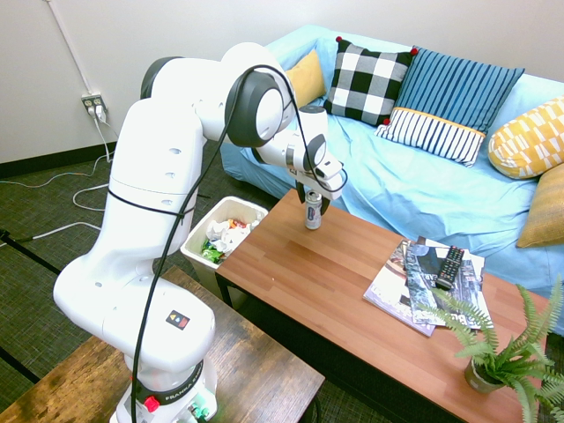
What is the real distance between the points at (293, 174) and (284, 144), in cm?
23.9
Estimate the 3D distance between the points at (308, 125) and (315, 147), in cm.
6.2
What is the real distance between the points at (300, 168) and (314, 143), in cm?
7.1
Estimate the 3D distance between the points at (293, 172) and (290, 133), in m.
0.230
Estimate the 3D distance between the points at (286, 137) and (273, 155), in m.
0.056
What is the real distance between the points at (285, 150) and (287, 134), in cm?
4.2
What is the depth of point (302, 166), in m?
0.858
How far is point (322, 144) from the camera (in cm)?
86.3
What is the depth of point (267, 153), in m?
0.873
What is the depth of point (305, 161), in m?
0.843
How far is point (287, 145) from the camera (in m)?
0.848
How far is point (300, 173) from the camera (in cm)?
105.2
